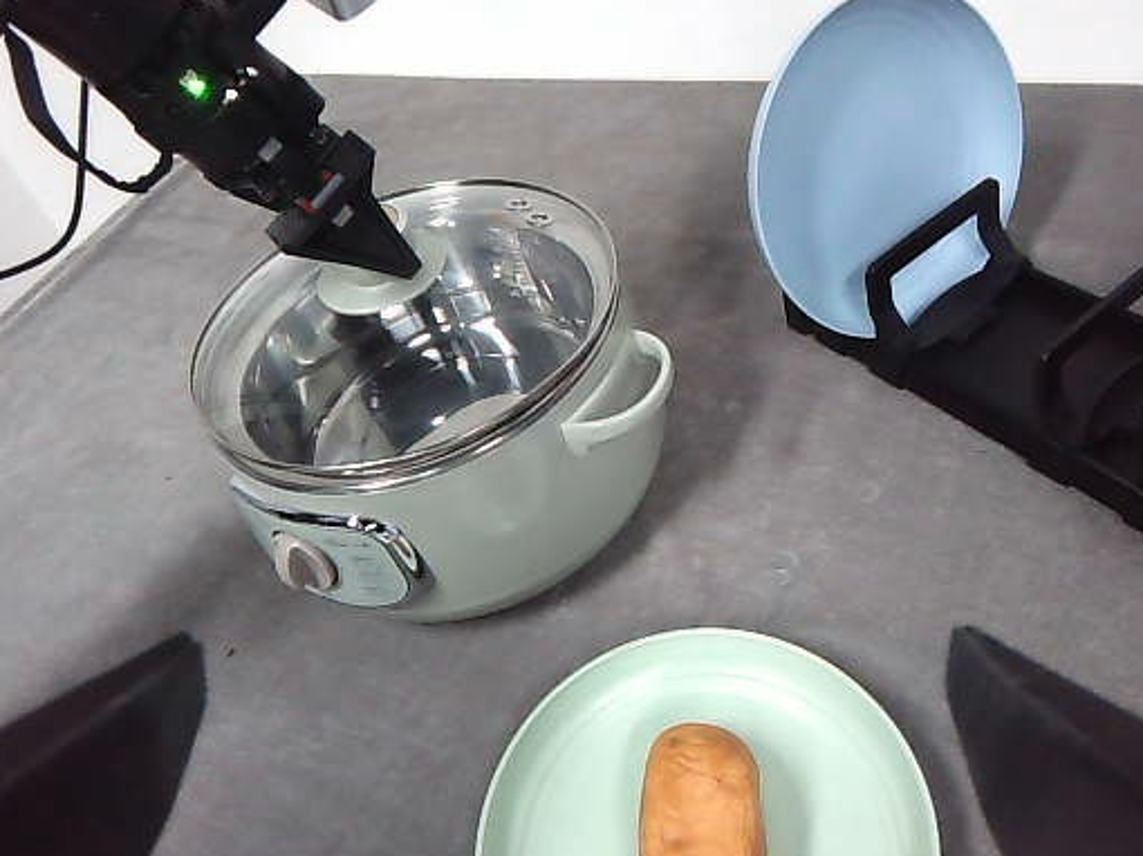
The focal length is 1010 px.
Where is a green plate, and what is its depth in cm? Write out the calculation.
Location: (561, 832)
Endpoints: (487, 794), (928, 794)
Size in the image = 928 − 487 = 441 px
Real size ≈ 19.6 cm
Depth = focal length × real size ÷ size in the image = 1010 × 19.6 ÷ 441 = 44.9 cm
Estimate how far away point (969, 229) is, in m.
0.630
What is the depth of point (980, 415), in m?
0.571
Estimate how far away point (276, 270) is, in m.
0.617
